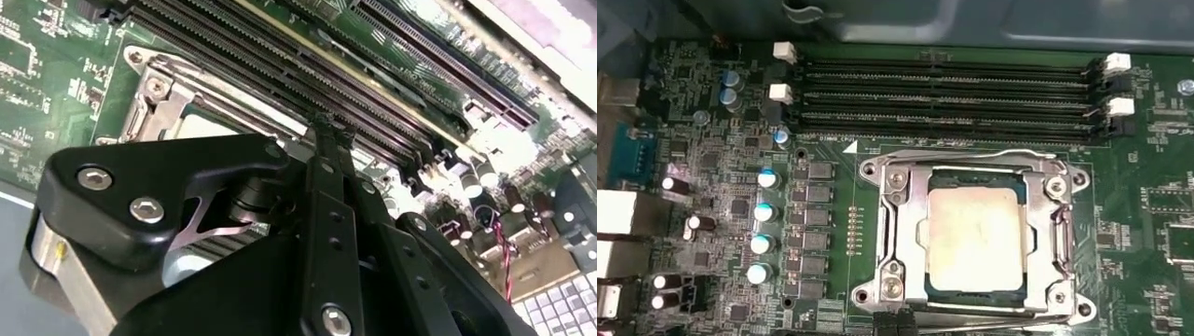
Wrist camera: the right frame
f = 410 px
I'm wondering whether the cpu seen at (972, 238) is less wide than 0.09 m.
Yes
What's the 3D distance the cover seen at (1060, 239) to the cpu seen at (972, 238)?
Around 0.037 m.
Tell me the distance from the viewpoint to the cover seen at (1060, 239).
Around 0.171 m.
